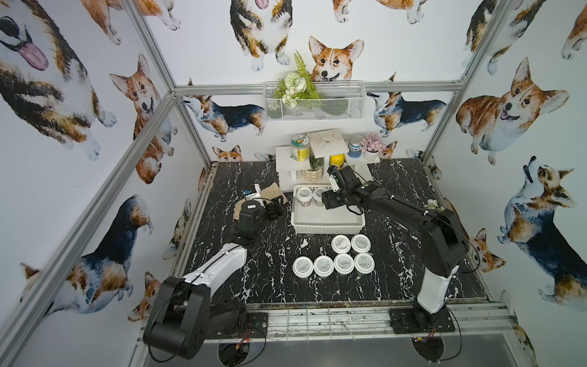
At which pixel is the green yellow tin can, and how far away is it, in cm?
(300, 143), 96.6 cm
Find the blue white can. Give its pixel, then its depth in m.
(355, 142), 0.977 m
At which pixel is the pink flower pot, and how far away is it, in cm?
(372, 145), 93.8 cm
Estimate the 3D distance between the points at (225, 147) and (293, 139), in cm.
43.2
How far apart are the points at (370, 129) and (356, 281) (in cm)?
71.2
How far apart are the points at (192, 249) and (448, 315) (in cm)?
97.3
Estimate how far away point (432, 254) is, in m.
0.501
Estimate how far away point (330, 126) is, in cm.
111.7
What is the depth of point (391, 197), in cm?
60.5
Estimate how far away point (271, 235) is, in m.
0.966
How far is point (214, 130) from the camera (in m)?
1.120
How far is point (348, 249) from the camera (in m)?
0.853
